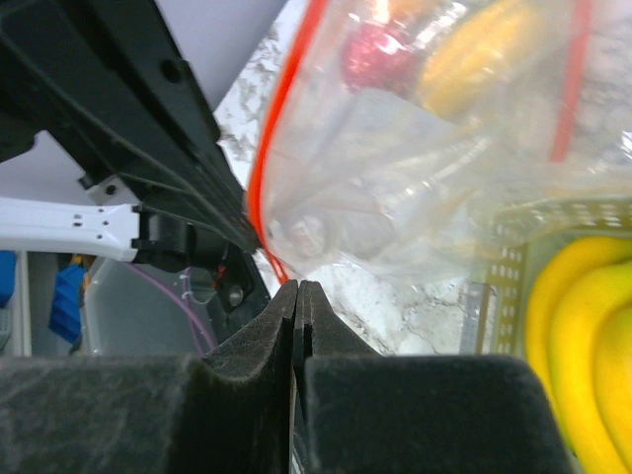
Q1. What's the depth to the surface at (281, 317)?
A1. ~10.2 cm

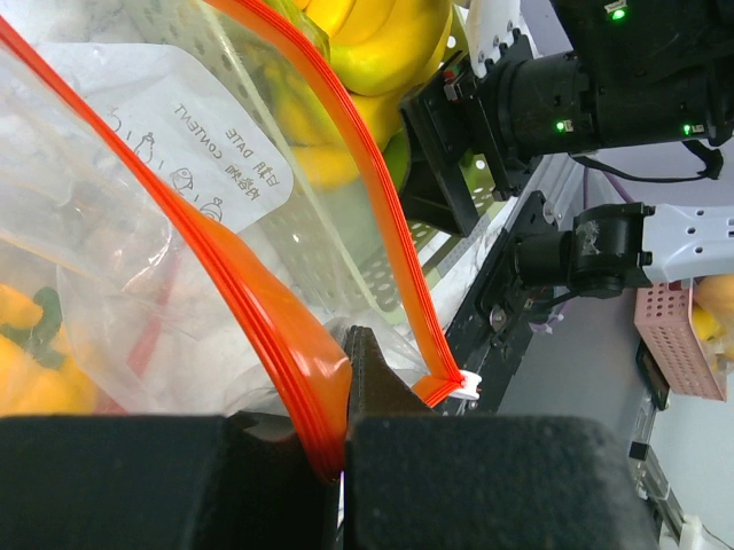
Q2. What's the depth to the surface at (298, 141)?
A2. ~27.7 cm

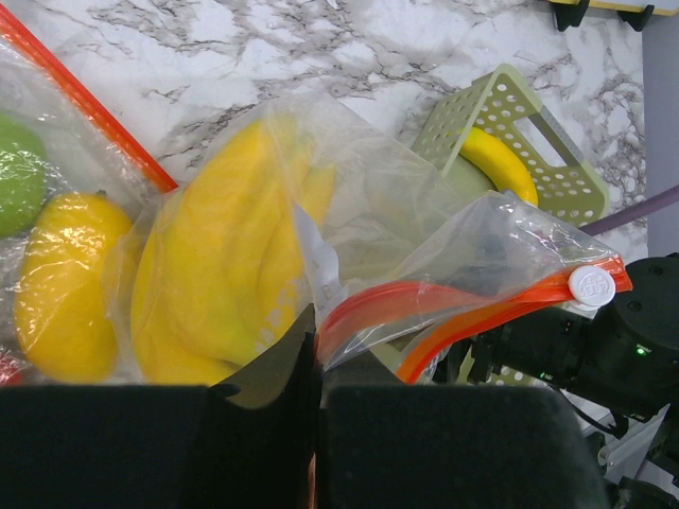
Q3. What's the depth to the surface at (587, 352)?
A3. ~27.4 cm

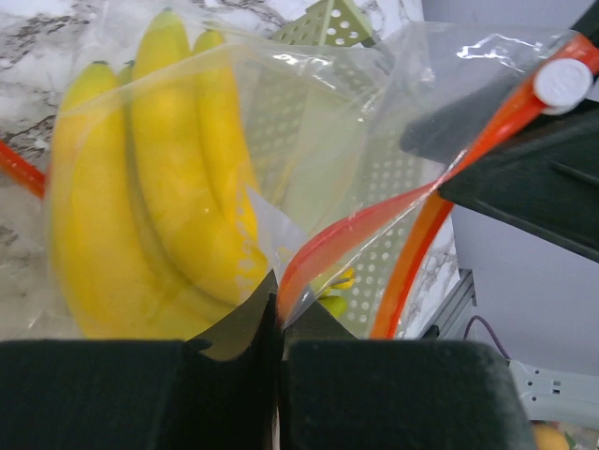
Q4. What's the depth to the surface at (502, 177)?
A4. ~12.4 cm

